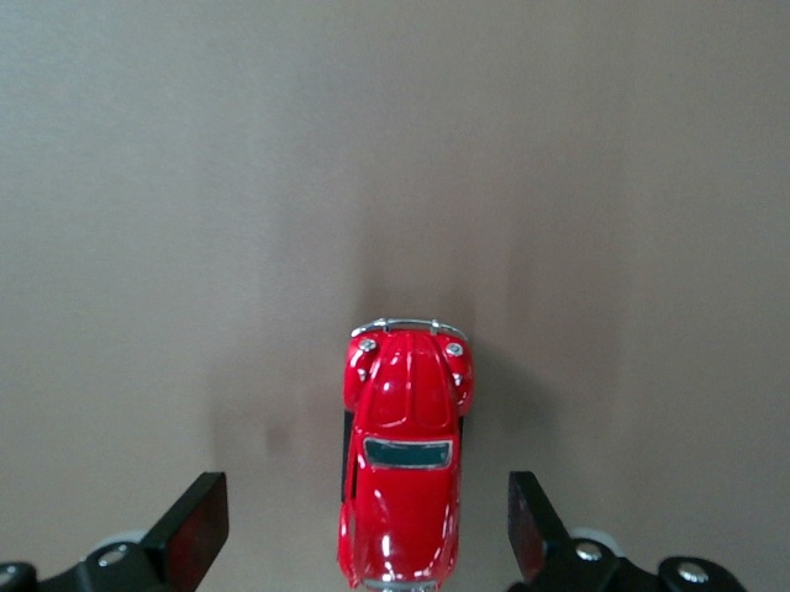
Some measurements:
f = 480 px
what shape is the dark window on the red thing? it's roughly a wide rectangle with slightly rounded corners.
Does reaching the toy @ 404,463 mean moving the hand left or right? right
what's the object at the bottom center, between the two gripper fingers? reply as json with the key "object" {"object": "toy car"}
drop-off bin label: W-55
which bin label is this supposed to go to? W-55
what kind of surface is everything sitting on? a plain greyish-beige surface
